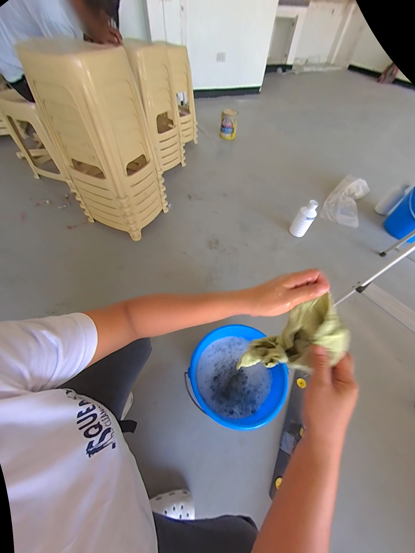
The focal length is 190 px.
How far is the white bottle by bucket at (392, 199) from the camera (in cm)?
130.8
